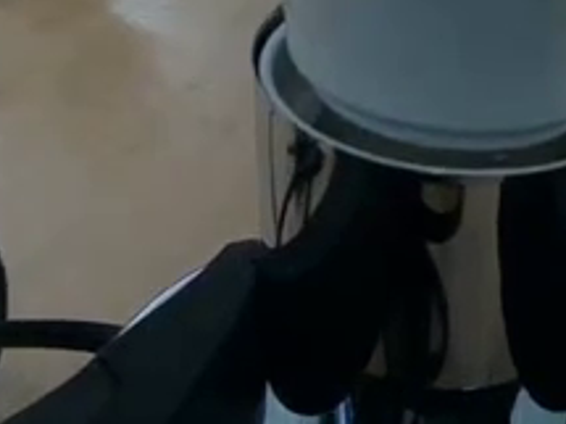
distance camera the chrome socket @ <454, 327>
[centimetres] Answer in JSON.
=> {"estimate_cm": 8.7}
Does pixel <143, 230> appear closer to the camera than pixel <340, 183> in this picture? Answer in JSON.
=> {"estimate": false}
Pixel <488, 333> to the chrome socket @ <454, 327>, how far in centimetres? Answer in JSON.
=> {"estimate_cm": 0.4}
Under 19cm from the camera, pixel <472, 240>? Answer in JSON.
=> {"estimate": true}
